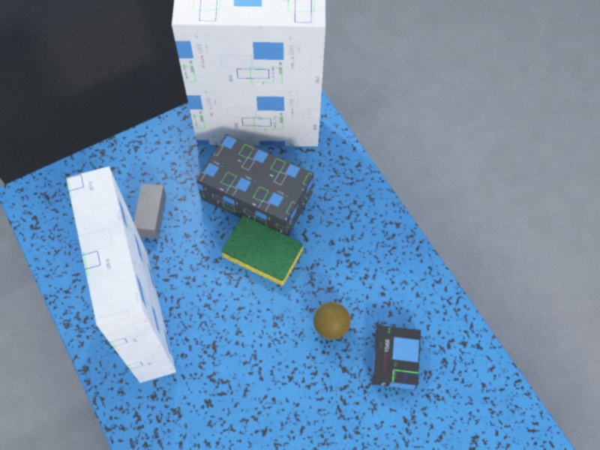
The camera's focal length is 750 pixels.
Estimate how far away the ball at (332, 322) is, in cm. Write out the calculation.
Actual span ≈ 5.5 cm
Opposite edges: (332, 301), (332, 339)
Span in the image = 339 - 301 = 38 px
Distance from the camera = focal length · actual span / span in the image = 750 · 5.5 / 38 = 108.6 cm
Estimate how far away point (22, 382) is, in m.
1.855
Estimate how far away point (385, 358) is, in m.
1.112
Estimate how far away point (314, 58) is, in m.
1.083
